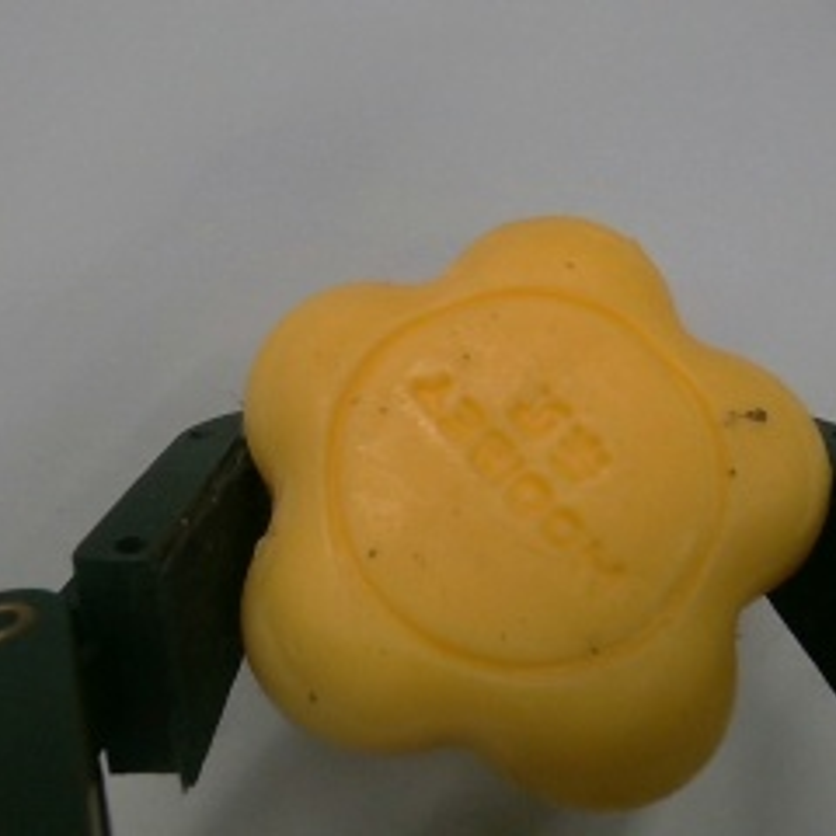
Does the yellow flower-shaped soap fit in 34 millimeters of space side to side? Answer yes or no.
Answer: No.
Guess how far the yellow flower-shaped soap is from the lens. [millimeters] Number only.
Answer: 69
